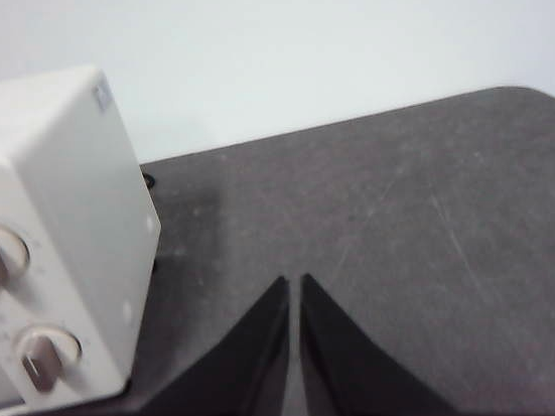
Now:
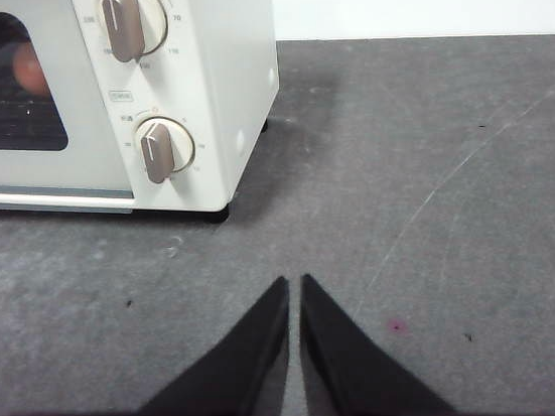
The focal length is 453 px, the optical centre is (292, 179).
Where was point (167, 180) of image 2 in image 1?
[58, 379]
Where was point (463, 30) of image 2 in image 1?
[319, 120]
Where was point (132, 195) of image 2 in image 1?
[23, 402]
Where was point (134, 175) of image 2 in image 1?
[21, 386]
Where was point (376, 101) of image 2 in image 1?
[256, 211]
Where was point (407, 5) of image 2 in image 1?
[266, 109]
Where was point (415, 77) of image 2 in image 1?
[287, 177]
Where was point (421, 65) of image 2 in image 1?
[290, 164]
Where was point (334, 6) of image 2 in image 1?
[201, 121]
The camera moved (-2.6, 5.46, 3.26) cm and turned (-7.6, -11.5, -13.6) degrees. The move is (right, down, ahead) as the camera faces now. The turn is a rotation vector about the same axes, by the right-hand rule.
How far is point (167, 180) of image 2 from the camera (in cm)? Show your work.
Match in image 1: (58, 379)
Lens distortion: small
Corrected for the turn = (58, 379) rotated by (7.6, 11.5, 13.6) degrees = (142, 256)
Disparity in y = 256 - 180 = 76 px
Pixels from centre = 256 - 179 = 77 px
Depth = (focal length * move down - pixels from centre * move ahead) / disparity = (453 * 5.46 - 77 * 3.26) / 76 = (2473.38 - 251.02) / 76 = 2222.36 / 76 = 29.2 cm
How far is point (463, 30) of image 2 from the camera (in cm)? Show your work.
Match in image 1: (319, 120)
Lens distortion: small
Corrected for the turn = (319, 120) rotated by (7.6, 11.5, 13.6) degrees = (435, 74)
Disparity in y = 74 - 30 = 44 px
Pixels from centre = 74 - 179 = -105 px
Depth = (focal length * move down - pixels from centre * move ahead) / disparity = (453 * 5.46 - (-105) * 3.26) / 44 = (2473.38 - (-342.3)) / 44 = 2815.68 / 44 = 64.0 cm
